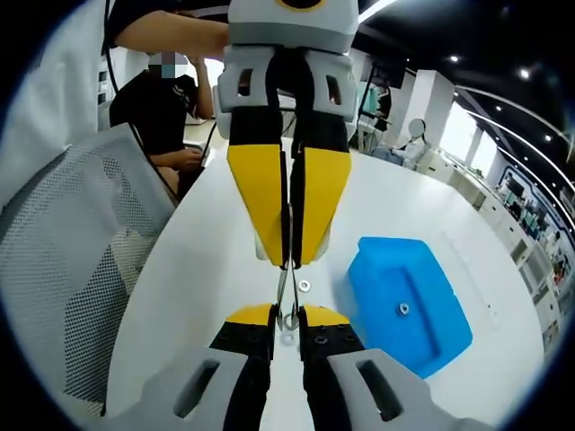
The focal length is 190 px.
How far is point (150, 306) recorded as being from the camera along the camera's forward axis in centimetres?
14.1

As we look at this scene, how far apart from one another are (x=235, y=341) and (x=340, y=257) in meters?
0.207

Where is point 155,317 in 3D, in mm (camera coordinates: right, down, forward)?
(-131, 96, 134)

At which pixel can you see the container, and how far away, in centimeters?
(373, 287), 16.9 centimeters

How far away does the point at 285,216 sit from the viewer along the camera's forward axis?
0.234ft

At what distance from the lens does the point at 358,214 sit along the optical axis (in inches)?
13.51

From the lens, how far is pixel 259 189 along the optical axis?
6.8 centimetres

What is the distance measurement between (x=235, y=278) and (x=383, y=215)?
1.008 ft

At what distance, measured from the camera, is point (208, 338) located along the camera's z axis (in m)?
0.138

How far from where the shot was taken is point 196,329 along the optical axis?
140mm

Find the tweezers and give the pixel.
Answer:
[286,283]

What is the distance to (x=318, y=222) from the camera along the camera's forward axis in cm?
7.1

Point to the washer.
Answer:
(289, 320)

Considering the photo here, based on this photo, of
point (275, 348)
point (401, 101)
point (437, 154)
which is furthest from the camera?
point (401, 101)

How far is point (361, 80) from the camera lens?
1.586m

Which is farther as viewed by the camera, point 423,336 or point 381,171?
point 381,171

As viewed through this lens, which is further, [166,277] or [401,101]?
[401,101]

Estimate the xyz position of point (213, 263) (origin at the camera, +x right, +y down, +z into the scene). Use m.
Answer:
(-0.087, 0.050, 0.203)

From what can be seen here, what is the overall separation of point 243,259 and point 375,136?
95.07 inches

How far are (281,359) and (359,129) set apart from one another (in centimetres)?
239.4
